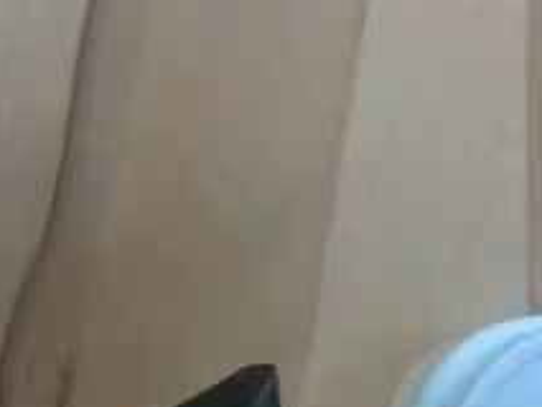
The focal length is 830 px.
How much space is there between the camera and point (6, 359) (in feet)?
0.551

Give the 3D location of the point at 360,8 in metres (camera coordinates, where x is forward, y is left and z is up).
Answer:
(0.176, -0.019, 0.041)

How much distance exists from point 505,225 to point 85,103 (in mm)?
87

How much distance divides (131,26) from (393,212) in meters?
0.065

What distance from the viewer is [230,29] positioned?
177mm

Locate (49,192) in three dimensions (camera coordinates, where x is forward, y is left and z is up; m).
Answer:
(0.174, 0.042, 0.002)

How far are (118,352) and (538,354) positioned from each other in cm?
9.7

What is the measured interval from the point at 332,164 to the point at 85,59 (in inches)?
2.10

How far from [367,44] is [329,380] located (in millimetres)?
69

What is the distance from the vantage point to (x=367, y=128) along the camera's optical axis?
0.171 metres

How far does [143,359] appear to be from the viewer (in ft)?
0.543

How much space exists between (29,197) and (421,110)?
7.9cm

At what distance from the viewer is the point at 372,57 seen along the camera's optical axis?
0.569 ft

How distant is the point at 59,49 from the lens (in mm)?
179

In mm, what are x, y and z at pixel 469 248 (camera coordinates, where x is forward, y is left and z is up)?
(164, -40, -9)

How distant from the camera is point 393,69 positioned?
0.172m

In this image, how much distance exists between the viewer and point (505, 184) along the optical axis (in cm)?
16.6

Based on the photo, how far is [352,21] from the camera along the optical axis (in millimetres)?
175
